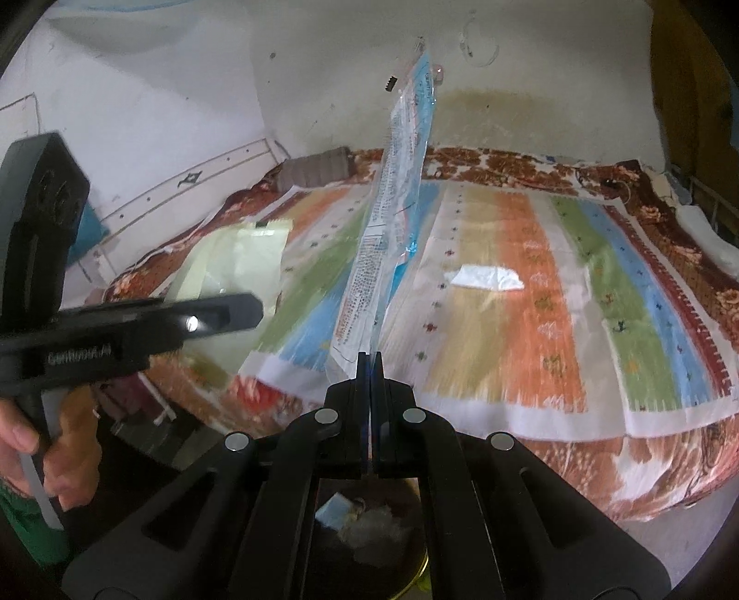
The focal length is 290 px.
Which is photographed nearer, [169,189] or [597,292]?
[597,292]

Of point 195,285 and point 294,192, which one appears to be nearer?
point 195,285

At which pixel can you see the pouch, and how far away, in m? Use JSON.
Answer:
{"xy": [236, 263], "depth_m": 0.131}

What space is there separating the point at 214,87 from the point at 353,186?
994mm

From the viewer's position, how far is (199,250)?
0.126 m

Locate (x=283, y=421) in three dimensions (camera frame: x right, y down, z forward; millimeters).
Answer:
(-118, 184, 363)

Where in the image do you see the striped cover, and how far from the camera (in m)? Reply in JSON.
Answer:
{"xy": [531, 296], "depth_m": 0.433}

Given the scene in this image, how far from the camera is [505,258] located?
53.1 cm

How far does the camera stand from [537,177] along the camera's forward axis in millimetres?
871

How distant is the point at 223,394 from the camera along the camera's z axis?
1.369 feet

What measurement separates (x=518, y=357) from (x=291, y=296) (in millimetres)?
409

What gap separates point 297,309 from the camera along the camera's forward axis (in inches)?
19.60

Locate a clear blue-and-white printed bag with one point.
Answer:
(393, 217)

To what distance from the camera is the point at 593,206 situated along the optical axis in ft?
2.298

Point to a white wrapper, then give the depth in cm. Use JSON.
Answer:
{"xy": [485, 278], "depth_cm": 46.7}

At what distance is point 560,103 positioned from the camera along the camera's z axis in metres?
0.779

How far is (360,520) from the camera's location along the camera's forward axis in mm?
349

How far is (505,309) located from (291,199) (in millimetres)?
945

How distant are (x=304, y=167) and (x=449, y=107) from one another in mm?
729

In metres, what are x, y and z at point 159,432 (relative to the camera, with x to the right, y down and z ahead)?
(-0.689, 0.466, 0.672)

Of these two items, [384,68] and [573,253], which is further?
[384,68]
